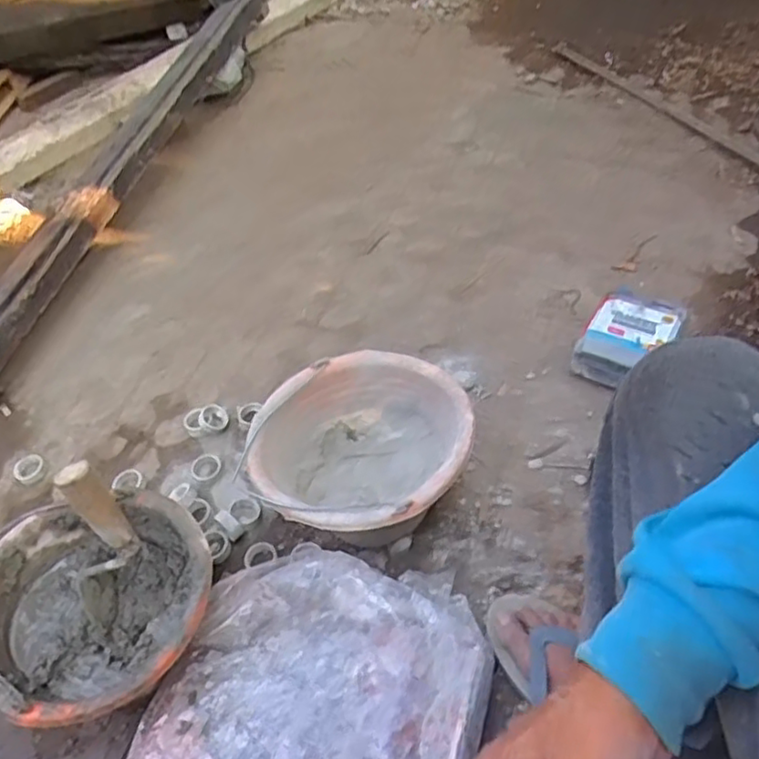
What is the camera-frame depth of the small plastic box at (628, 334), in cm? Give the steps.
Edge pixels: (657, 300), (604, 386)
Physical size across the line of sight ≈ 15.4 cm
Apparent size = √((657 - 604)² + (386 - 300)²) = 101 px
Focal length ≈ 660 px
Distance = focal length × physical size / apparent size = 660 × 15.4 / 101 = 100.6 cm
